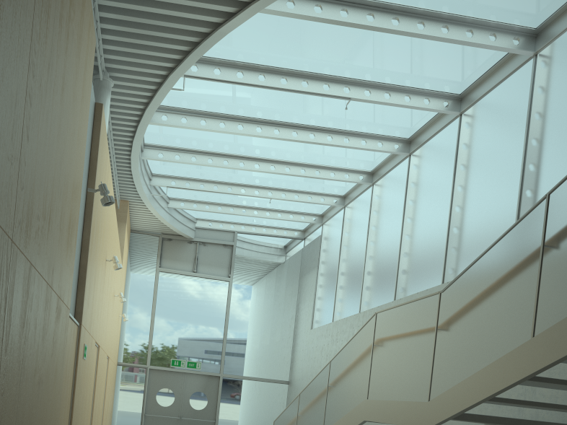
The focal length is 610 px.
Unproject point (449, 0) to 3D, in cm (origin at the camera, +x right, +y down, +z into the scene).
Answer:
(177, -214, 769)

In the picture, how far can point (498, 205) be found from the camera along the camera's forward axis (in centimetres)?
816

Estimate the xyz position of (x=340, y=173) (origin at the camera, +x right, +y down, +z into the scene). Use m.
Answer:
(1.12, -0.70, 12.94)

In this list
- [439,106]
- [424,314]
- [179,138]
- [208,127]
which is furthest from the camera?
[179,138]

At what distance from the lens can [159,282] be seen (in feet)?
54.5

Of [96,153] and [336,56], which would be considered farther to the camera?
[336,56]

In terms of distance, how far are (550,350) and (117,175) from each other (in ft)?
32.1

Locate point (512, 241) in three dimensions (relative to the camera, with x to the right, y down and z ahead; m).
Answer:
(1.69, 0.22, 4.74)

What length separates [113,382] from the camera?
46.7 feet

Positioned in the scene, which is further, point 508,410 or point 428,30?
point 428,30

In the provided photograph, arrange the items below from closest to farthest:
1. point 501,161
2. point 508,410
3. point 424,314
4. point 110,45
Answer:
point 424,314 < point 508,410 < point 110,45 < point 501,161

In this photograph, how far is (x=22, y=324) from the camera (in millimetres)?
2895

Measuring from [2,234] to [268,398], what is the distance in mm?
14807

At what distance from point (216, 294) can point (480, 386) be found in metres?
12.8

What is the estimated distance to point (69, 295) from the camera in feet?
15.2

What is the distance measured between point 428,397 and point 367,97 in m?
5.21

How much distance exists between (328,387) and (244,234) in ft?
31.4

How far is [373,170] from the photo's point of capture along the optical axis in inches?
509

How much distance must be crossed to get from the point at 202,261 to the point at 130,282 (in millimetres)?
2002

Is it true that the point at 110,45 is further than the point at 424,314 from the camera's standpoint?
Yes

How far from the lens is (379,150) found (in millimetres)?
11305

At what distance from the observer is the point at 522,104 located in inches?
324

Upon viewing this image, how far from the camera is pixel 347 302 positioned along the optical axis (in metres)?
13.1
